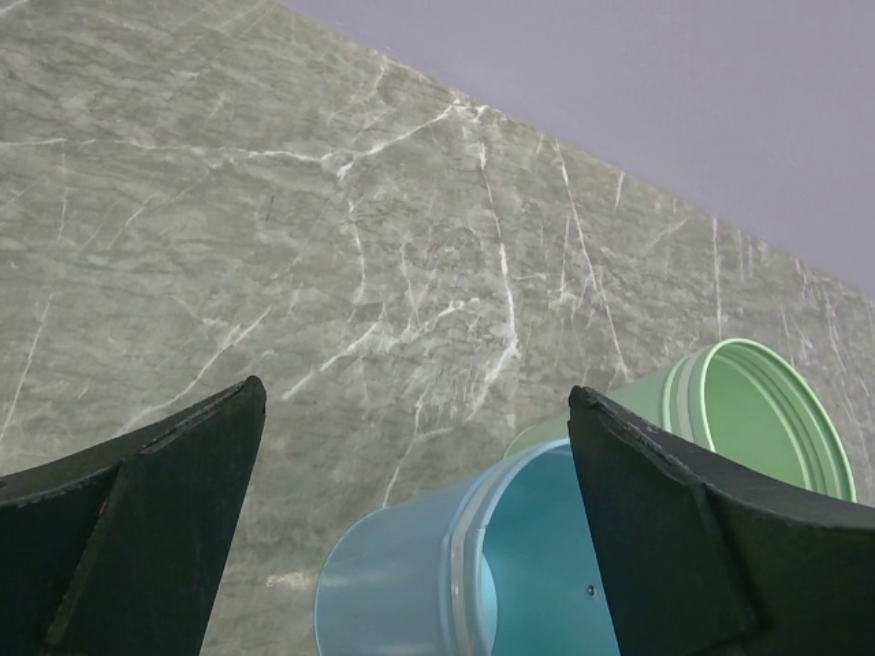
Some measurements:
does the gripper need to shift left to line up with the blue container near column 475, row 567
no
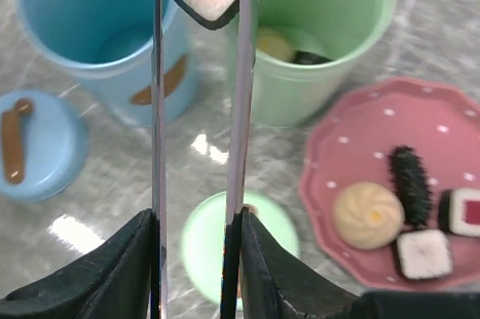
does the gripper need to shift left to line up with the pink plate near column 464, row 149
no
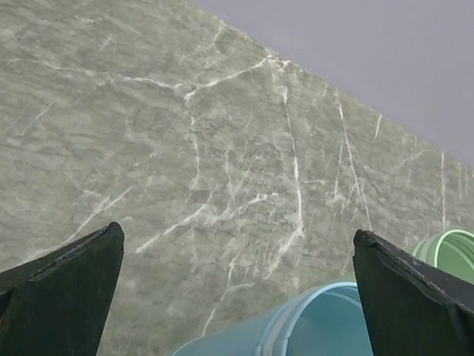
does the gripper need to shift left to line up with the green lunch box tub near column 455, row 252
no
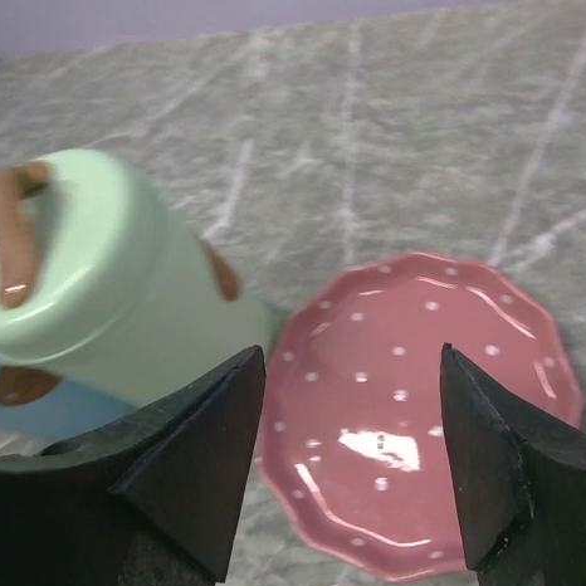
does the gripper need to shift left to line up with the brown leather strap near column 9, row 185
yes
